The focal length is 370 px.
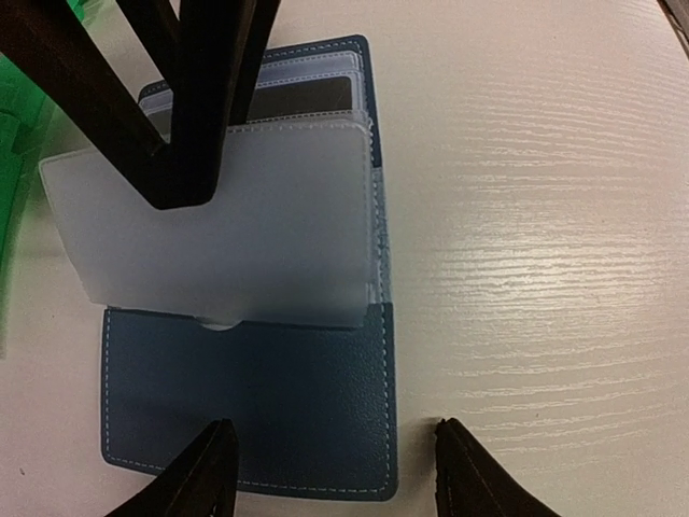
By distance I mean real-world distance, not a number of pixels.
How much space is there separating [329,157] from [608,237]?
0.096 metres

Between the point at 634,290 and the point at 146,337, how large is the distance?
0.163m

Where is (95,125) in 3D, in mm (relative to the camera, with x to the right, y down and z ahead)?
(-46, -24, 57)

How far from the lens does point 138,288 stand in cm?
10.2

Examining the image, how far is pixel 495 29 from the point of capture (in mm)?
121

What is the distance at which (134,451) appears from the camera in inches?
4.03

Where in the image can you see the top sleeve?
(214, 231)

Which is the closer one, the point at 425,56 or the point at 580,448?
the point at 580,448

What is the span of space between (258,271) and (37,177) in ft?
0.538

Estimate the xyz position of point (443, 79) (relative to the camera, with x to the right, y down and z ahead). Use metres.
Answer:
(0.040, -0.063, 0.120)

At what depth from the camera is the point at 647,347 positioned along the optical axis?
8.7cm

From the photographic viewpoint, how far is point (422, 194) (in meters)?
0.112

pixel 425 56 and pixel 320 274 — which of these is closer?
pixel 320 274

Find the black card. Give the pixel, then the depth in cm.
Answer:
(308, 97), 12.4 cm

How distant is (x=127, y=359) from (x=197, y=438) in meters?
0.051

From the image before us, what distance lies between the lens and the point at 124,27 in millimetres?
167

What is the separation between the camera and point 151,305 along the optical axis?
10.7 centimetres

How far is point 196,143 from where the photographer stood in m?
0.064
